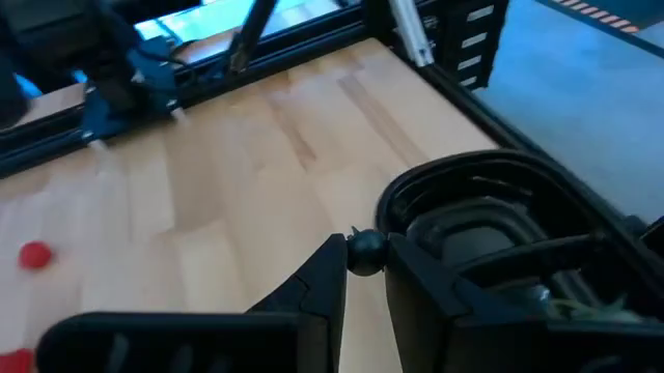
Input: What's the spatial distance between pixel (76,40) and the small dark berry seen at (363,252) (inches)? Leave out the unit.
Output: 15.6
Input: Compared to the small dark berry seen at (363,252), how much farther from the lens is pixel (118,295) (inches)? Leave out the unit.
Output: 7.9
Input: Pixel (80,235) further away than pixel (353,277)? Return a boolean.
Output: true
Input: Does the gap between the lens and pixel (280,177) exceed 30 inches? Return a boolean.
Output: false
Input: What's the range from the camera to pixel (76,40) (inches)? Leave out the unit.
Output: 13.2
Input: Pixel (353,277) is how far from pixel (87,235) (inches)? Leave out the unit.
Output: 11.2
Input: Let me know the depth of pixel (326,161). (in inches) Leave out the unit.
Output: 14.1
